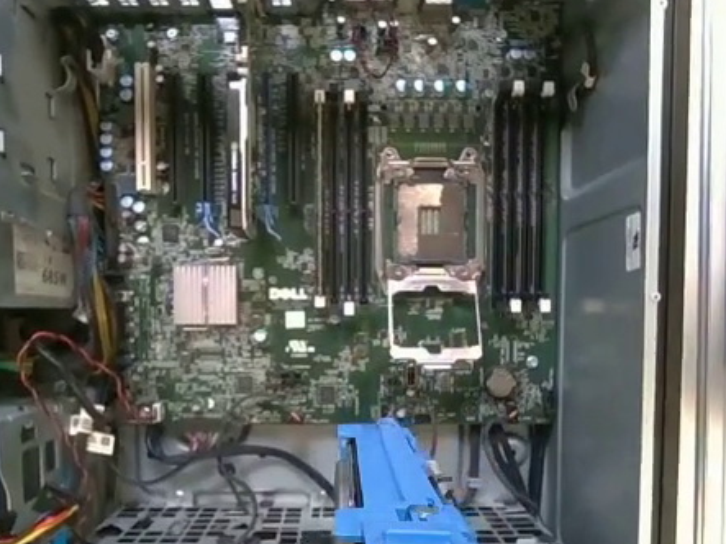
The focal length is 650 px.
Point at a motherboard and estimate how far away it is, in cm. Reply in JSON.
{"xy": [330, 182], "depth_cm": 45.3}
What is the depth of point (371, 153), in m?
0.454
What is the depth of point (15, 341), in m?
0.434
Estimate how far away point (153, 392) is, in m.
0.465
